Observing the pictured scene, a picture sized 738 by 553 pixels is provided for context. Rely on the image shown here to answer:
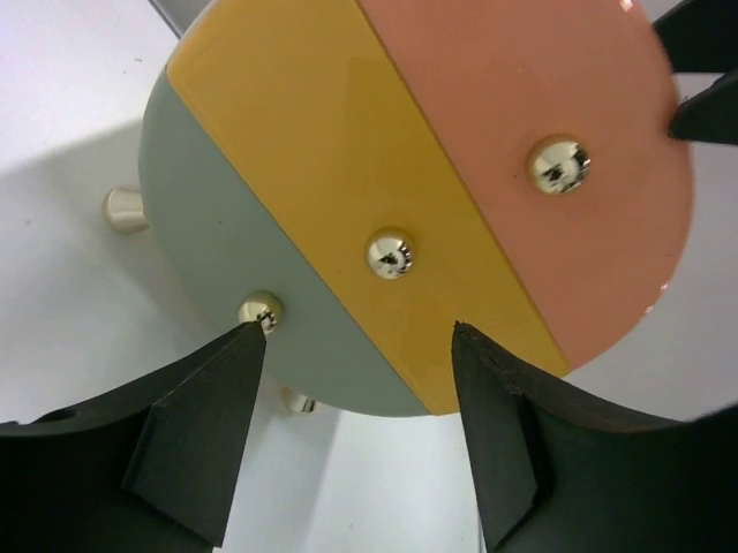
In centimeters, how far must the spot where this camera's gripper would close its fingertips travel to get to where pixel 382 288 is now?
5.8

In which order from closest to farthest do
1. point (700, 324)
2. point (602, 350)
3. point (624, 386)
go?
point (602, 350) < point (700, 324) < point (624, 386)

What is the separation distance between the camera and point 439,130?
16.5 cm

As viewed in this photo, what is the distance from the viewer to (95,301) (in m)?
0.22

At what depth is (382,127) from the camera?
166 mm

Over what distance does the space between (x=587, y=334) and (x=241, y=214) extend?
0.17 metres

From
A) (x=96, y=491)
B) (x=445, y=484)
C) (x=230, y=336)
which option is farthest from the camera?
(x=445, y=484)

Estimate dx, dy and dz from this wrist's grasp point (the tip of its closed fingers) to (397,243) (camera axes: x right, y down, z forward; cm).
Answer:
(1.7, -3.2, 3.6)

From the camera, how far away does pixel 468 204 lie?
17.9 centimetres

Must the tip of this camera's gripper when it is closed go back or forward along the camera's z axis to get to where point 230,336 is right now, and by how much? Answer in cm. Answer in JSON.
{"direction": "back", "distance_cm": 2.1}

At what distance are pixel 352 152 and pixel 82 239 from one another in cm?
15.4

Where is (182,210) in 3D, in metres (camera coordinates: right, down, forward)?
(-0.090, -0.031, 0.211)

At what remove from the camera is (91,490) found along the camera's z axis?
0.06m

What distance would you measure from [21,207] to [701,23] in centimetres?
31.9

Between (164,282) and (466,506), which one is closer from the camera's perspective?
(164,282)

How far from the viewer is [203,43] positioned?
0.16 metres

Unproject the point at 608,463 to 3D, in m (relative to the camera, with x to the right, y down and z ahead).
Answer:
(0.026, 0.021, 0.050)

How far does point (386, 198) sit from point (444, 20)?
65 millimetres

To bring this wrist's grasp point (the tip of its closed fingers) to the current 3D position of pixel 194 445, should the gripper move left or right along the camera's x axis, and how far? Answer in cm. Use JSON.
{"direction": "left", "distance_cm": 3.1}

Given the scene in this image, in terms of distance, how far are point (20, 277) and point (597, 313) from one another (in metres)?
0.26

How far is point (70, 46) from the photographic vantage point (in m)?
0.28

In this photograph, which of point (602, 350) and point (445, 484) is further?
point (445, 484)

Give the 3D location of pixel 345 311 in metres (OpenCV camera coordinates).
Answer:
(-0.014, 0.017, 0.221)

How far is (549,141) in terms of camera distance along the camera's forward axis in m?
0.16

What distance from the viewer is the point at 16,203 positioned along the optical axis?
8.23 inches

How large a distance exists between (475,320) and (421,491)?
24.7cm

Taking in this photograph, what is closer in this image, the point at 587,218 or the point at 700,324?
the point at 587,218
